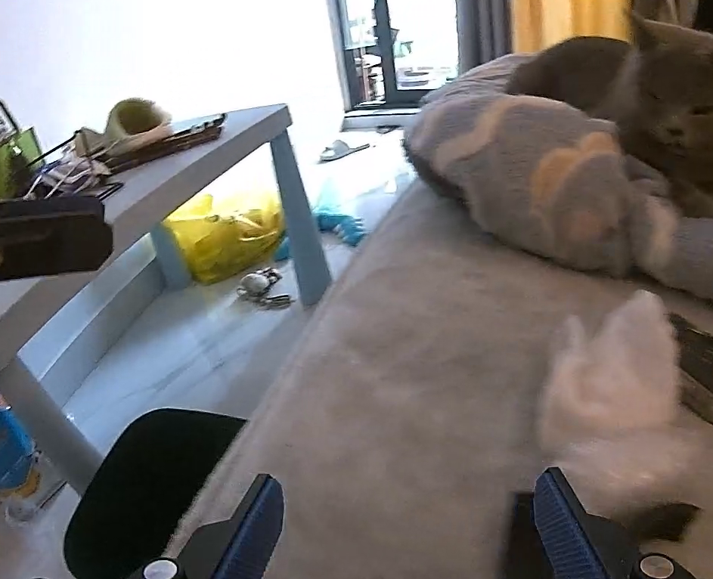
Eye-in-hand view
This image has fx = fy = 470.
### Which is closest to the camera between the spot at pixel column 669, row 476 and the yellow bag?
spot at pixel column 669, row 476

### At which pixel can you see the table, and how far away, in m?
column 228, row 148, 0.70 metres

### distance from the spot at pixel column 590, row 173 to the spot at pixel column 261, row 212? Use m. Leave out the unit.
1.12

